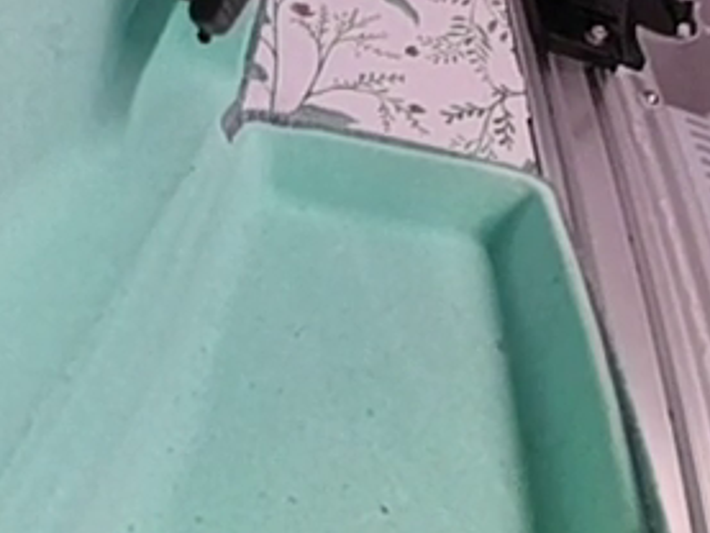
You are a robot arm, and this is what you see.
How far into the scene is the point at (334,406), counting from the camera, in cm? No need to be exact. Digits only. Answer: 12
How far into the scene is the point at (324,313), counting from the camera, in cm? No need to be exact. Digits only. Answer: 14
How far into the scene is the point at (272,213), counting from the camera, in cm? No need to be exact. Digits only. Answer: 16
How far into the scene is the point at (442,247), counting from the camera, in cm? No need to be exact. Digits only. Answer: 17
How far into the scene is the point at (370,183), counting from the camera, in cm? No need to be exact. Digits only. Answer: 17
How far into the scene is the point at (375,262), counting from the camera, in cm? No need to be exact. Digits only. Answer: 16
